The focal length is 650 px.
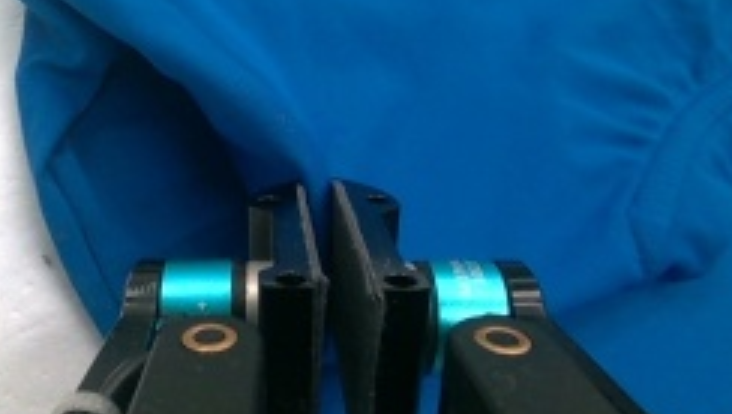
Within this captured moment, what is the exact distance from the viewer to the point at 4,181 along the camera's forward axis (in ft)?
0.381

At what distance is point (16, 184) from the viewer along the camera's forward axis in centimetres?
11.4

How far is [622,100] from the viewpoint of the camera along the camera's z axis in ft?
0.614

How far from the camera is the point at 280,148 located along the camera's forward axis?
0.112 metres

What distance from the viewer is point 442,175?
0.486 feet

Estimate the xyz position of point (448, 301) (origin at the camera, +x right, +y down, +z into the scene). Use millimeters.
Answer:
(10, 12, 87)

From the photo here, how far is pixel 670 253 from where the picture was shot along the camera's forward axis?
16.2 centimetres

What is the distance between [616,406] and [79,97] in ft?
0.313

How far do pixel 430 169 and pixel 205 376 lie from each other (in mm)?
91

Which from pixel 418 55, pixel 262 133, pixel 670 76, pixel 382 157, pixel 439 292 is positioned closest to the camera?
pixel 439 292

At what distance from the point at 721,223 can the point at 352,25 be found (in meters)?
0.104

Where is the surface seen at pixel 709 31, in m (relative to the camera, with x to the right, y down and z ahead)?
(0.100, -0.052, 0.213)

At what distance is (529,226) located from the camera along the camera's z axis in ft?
0.496

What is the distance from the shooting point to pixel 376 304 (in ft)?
0.270

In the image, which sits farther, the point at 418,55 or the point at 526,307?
the point at 418,55

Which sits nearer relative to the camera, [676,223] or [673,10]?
[676,223]

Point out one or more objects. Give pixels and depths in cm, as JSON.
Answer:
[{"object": "blue fabric", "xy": [463, 37], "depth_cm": 17.4}]

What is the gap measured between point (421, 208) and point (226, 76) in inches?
2.02
